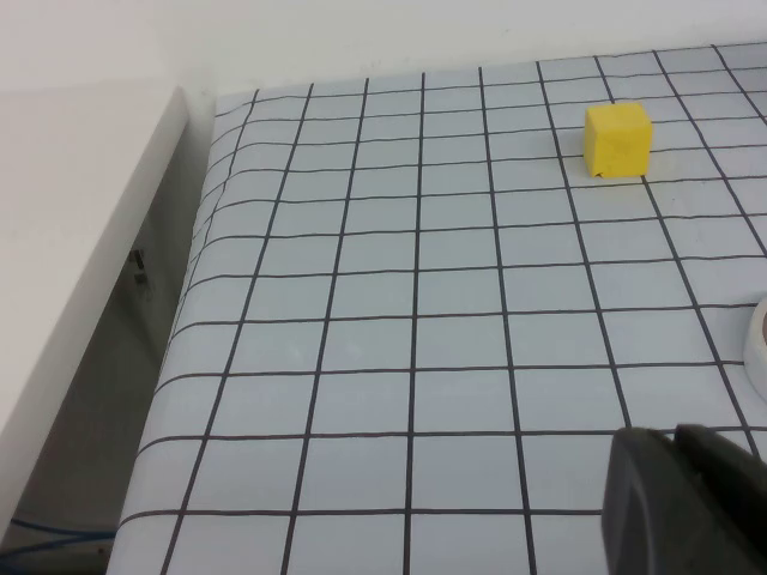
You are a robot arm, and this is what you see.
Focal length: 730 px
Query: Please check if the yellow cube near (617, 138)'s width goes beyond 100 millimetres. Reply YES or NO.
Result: NO
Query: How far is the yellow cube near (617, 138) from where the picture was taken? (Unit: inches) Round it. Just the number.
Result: 18
